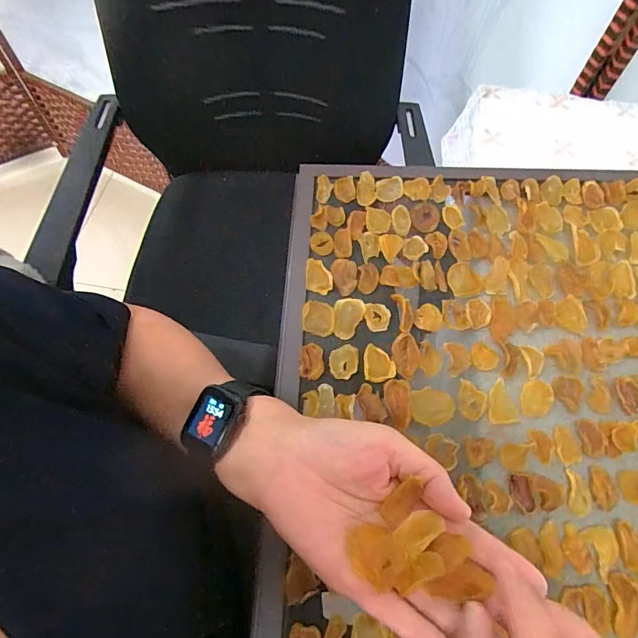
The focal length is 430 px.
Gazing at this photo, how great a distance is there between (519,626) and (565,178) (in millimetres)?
414

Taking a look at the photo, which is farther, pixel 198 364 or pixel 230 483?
pixel 198 364

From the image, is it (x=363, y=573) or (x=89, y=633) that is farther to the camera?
(x=89, y=633)

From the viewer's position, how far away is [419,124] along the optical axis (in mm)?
746

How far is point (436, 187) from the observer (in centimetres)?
44.3

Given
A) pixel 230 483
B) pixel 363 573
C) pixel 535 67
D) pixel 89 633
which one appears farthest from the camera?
pixel 535 67

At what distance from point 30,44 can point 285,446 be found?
1307 millimetres

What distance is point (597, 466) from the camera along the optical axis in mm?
329

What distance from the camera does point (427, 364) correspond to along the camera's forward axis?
36.1cm

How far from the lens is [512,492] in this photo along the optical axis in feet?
1.050

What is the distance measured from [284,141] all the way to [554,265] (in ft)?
2.292

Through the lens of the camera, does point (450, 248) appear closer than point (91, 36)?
Yes

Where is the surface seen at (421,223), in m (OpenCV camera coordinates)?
(0.102, -0.094, 0.425)

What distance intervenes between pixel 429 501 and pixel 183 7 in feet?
2.649

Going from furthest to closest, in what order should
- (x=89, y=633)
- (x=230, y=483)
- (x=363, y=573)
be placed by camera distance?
(x=89, y=633), (x=230, y=483), (x=363, y=573)

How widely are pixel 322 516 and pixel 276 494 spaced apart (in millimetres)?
29

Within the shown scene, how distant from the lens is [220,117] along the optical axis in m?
0.900

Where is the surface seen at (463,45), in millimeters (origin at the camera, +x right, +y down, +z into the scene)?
(259, -489, 766)

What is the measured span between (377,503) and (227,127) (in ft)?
2.898

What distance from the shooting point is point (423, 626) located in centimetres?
22.4

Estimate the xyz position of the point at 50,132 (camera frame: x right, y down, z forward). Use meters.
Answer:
(-0.842, -0.586, 1.343)

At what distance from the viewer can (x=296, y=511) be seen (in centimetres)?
23.8

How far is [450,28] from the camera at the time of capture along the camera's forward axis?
2.471ft
